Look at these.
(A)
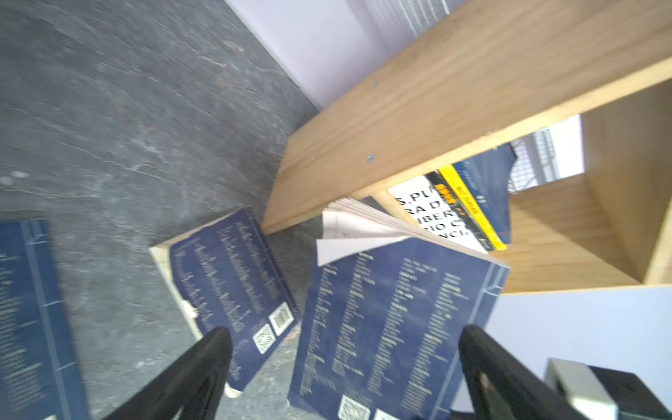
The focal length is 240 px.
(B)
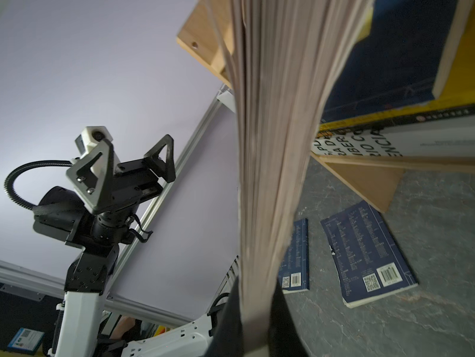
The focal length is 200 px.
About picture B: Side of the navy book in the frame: right.
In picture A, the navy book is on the left.
